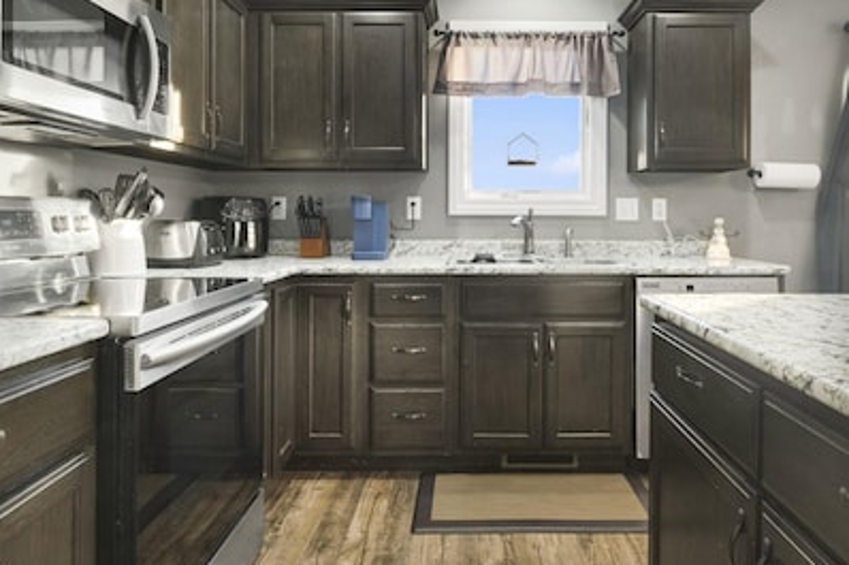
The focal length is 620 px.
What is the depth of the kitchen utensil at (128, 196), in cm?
214.6
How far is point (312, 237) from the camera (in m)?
3.219
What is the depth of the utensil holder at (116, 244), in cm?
204.5
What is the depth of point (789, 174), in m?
3.387
